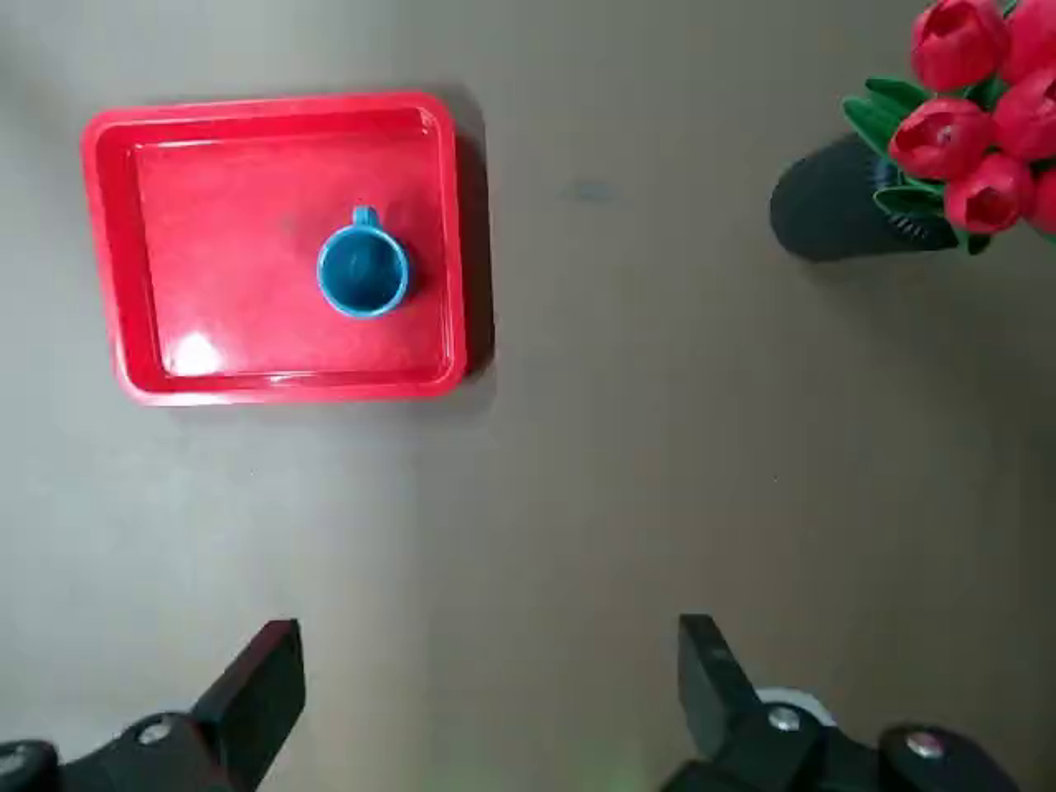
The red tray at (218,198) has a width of 12.9 in.
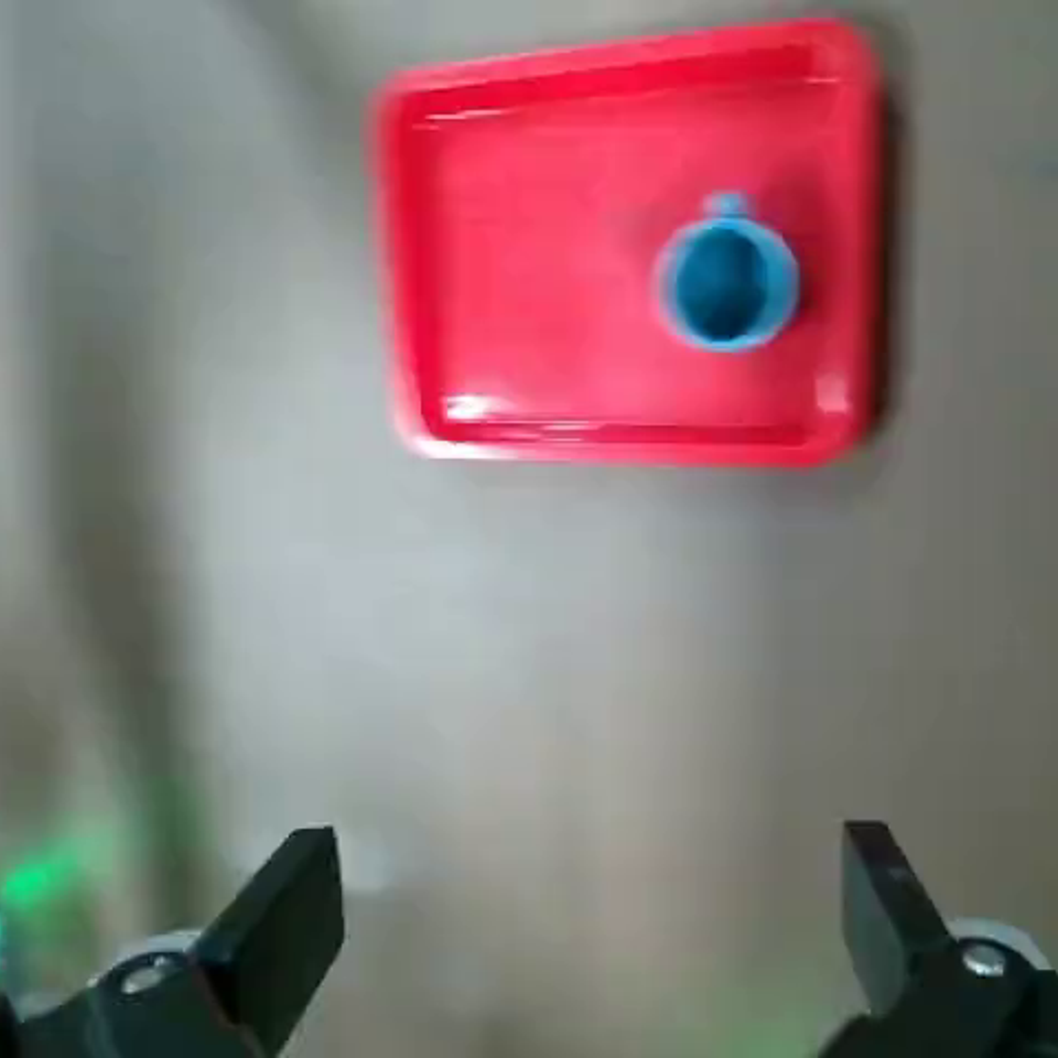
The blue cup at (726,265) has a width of 3.2 in.
